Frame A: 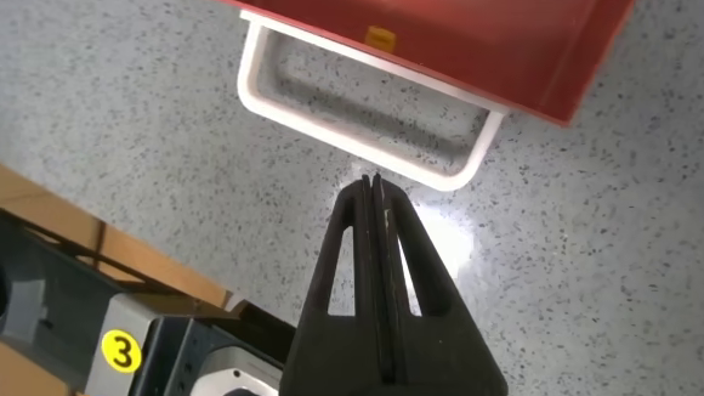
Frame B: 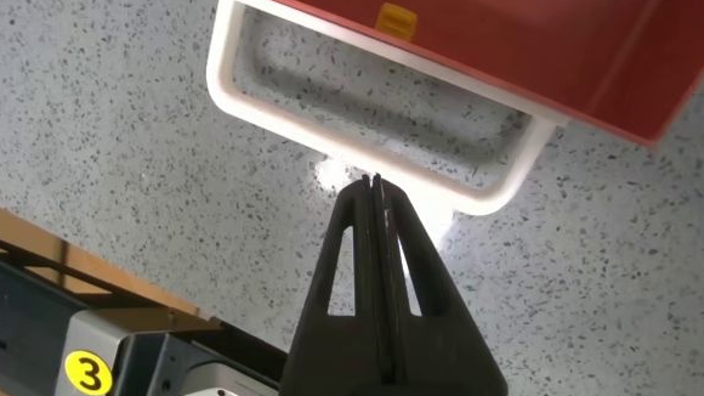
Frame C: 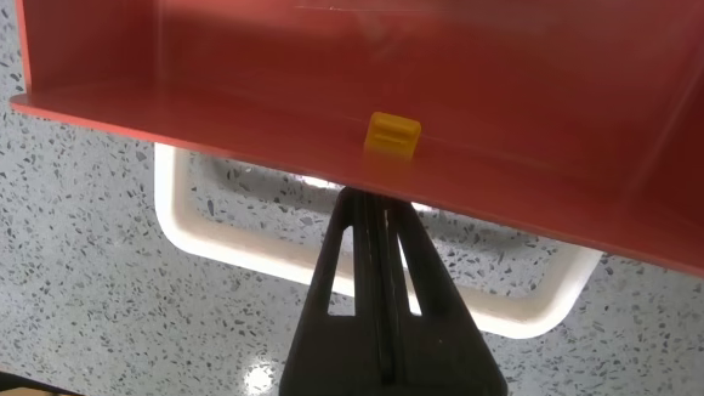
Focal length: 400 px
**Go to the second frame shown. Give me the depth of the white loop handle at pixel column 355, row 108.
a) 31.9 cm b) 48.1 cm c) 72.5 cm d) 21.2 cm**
d

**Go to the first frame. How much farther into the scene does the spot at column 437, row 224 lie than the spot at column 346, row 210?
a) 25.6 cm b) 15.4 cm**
b

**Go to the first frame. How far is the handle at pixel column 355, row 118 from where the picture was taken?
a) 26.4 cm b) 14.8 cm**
a

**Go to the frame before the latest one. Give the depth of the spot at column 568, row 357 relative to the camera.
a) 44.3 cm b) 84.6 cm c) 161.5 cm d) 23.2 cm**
d

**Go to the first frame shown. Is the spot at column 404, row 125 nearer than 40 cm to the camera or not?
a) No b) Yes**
b

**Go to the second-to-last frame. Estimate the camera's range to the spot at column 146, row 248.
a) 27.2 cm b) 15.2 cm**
a

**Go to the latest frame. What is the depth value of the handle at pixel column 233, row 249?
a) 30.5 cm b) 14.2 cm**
b

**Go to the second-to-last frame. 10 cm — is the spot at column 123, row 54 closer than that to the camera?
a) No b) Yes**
a

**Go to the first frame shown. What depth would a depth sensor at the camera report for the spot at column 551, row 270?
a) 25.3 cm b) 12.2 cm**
a

